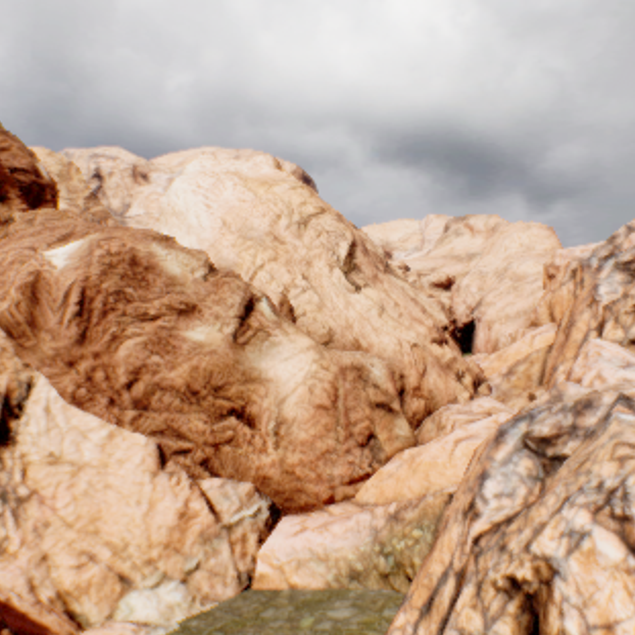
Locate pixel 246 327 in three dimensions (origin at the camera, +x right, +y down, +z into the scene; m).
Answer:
(-2.99, 0.37, 29.31)

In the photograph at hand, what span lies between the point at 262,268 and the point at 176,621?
19128mm

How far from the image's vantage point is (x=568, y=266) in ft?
195

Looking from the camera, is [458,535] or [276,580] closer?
[458,535]

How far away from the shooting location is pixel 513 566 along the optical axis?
12.9 metres

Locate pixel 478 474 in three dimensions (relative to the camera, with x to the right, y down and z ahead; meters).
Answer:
(4.12, 3.91, 16.38)

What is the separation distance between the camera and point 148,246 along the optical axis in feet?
95.2

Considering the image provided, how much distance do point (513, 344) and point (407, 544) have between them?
38.3 m

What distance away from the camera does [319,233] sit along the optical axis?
37009mm

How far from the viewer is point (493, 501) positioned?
1564 centimetres

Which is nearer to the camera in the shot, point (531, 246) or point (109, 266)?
point (109, 266)

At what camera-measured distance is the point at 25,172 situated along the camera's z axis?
4900 cm

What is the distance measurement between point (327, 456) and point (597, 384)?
530 inches

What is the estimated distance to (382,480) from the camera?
28.9m

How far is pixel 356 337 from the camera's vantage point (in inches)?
1356

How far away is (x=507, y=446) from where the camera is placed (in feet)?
53.6

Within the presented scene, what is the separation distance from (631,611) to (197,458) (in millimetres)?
19772

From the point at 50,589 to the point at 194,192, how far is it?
23563mm

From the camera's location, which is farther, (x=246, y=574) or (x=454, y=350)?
(x=454, y=350)

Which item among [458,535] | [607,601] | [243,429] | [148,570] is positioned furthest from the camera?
[243,429]

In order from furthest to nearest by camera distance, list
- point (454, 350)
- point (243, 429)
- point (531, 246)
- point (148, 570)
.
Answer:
point (531, 246) → point (454, 350) → point (243, 429) → point (148, 570)

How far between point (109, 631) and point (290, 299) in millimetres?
18763

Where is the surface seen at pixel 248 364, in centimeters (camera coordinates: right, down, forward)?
(-286, 195, 2904)
